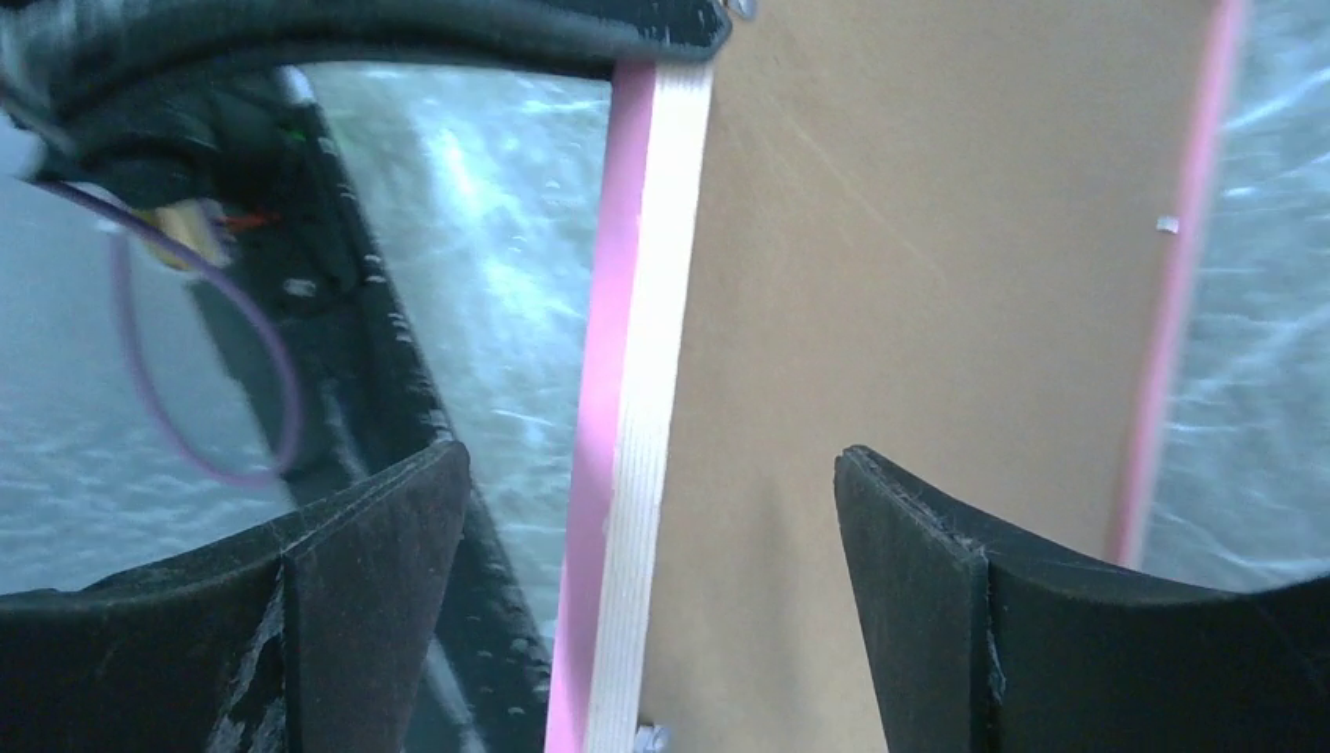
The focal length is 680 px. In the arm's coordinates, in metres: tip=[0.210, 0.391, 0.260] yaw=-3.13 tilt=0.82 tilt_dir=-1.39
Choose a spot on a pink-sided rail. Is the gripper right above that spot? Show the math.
Pink-sided rail: pixel (1225, 55)
Where the gripper would land: (657, 453)
Gap right in the image ≈ 0.243 m
Gap up in the image ≈ 0.169 m
Image right, in the arm's axes = (cos(yaw), sin(yaw)) = (cos(-3.13), sin(-3.13)) = (-1.000, -0.012)
Image up, in the arm's axes = (-sin(yaw), cos(yaw)) = (0.012, -1.000)
Move = gap right × image right + gap up × image up = 0.243 × (-1.000, -0.012) + 0.169 × (0.012, -1.000) = (-0.241, -0.172) m
New position = tip + move = (0.210, 0.391) + (-0.241, -0.172) = (-0.031, 0.219) m
Distance to move = √((-0.241)² + (-0.172)²) = 0.296 m
Lined up (within 0.02 m)? 0.296 ≥ 0.02, so no
